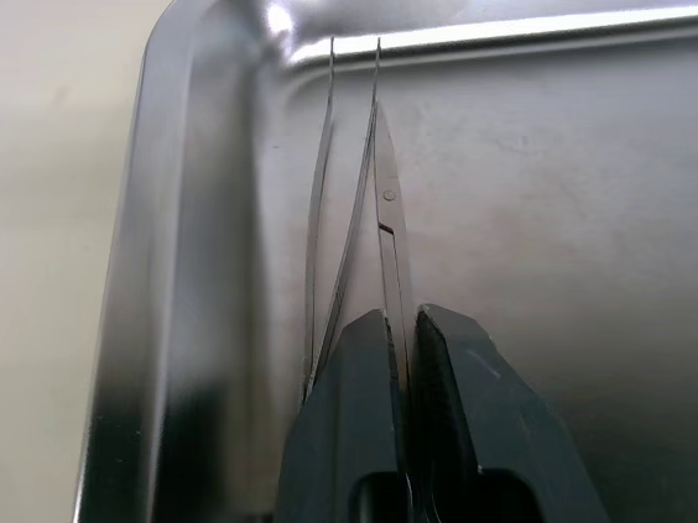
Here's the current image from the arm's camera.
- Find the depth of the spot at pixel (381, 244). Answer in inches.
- Approximately 4.5 inches
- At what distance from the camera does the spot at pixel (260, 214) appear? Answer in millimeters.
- Approximately 119 millimeters
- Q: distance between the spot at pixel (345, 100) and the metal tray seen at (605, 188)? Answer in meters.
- Approximately 0.071 meters
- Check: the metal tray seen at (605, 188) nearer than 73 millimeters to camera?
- Nope
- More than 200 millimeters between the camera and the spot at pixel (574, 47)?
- Nope
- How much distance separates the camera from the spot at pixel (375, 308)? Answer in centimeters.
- Approximately 10.4 centimeters
